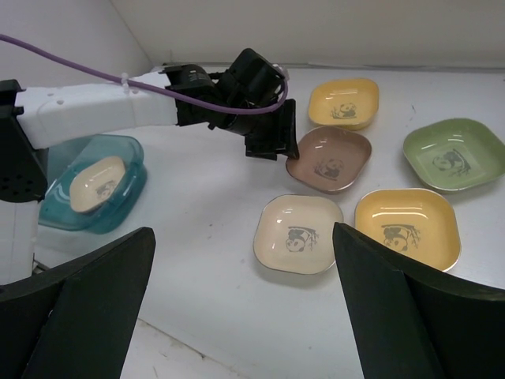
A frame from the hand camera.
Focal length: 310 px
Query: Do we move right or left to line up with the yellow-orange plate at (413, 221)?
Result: right
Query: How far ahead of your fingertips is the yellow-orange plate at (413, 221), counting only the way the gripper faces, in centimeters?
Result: 20.1 cm
